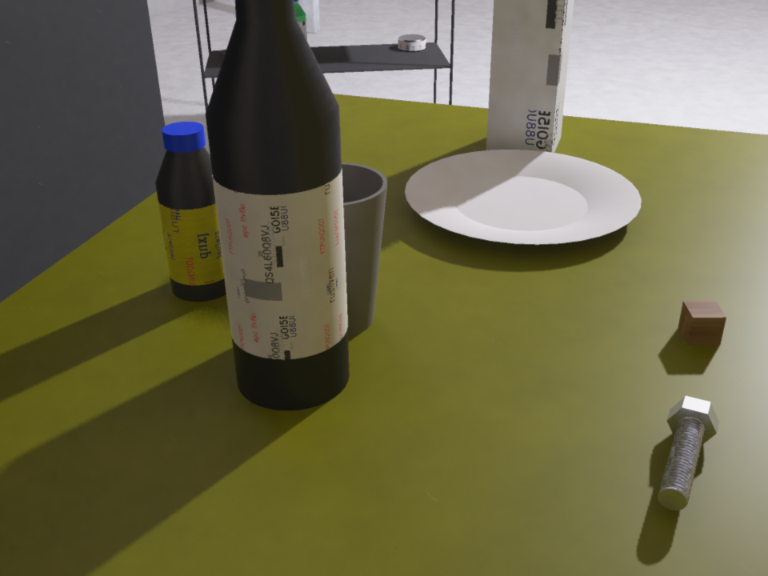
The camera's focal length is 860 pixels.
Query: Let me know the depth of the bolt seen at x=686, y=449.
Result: The camera is 484 millimeters from the bolt seen at x=686, y=449.
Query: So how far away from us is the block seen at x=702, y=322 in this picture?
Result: I'd say 600 millimeters.
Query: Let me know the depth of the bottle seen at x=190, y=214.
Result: Roughly 632 millimeters.
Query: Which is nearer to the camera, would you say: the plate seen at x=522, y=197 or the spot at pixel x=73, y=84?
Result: the plate seen at x=522, y=197
